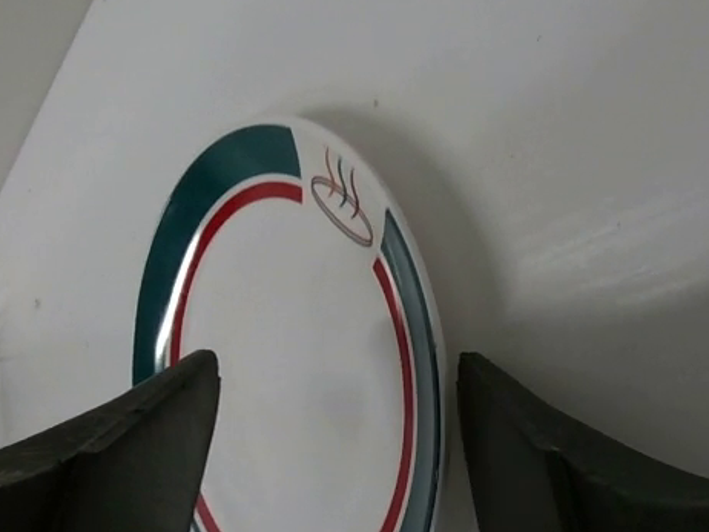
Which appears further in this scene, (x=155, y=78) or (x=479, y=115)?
(x=155, y=78)

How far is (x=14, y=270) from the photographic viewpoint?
49.2cm

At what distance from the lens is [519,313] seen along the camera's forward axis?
13.7 centimetres

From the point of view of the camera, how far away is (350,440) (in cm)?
17.5

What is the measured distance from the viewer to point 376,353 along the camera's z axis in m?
0.168

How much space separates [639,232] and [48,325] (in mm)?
402

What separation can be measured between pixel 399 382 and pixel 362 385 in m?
0.015

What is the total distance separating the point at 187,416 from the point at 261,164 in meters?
0.107

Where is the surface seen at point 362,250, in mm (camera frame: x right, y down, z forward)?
(2, -4, 174)

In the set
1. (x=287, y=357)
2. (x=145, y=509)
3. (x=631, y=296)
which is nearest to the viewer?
(x=145, y=509)

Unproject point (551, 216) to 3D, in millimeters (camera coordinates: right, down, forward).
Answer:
(43, -11, 132)

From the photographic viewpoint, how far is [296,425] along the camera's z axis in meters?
0.194

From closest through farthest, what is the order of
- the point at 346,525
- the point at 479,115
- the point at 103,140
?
the point at 479,115 → the point at 346,525 → the point at 103,140

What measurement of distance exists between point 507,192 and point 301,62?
97 mm

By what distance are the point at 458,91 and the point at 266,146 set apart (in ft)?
0.234

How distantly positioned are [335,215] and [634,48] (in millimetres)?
93

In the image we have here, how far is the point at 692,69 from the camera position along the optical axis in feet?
0.367

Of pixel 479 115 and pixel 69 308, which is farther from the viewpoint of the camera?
pixel 69 308

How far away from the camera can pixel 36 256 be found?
44.4cm

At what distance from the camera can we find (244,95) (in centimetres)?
23.0

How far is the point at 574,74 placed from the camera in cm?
13.0

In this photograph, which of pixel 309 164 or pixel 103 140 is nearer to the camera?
pixel 309 164

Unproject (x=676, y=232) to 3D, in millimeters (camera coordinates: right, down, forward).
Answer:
(61, -6, 112)
